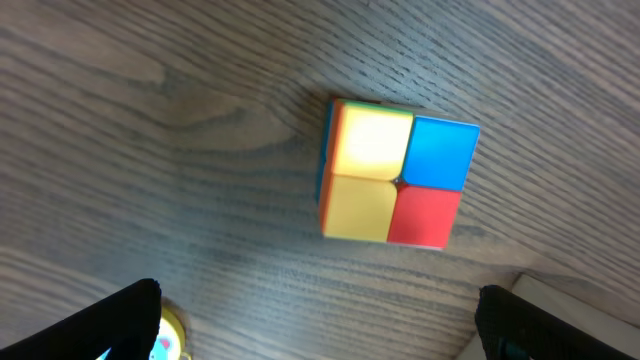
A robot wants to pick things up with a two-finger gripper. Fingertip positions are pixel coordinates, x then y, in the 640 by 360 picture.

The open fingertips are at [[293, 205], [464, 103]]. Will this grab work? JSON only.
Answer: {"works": true}

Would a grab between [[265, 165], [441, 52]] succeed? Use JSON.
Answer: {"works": false, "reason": "slips"}

